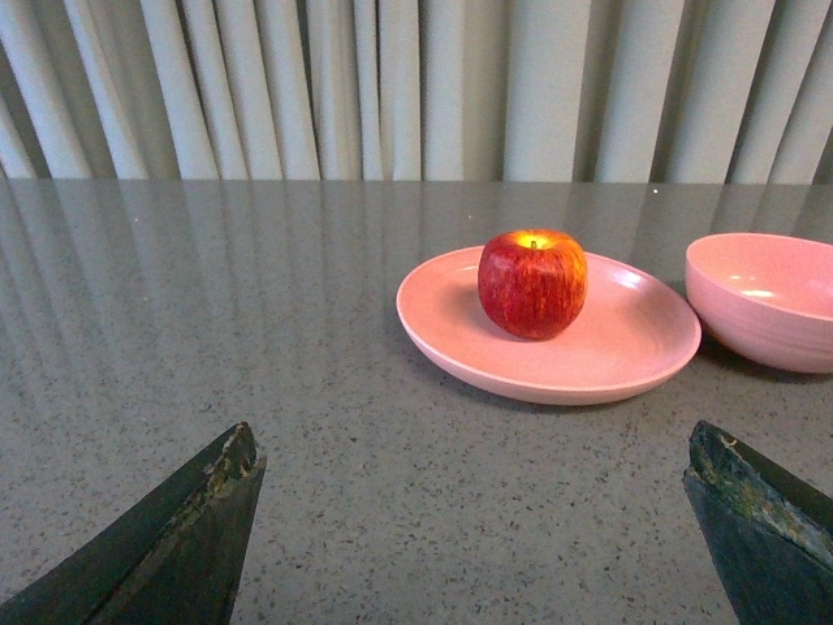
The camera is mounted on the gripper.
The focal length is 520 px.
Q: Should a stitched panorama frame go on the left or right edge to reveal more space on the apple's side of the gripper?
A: right
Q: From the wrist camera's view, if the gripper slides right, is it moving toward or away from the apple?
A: toward
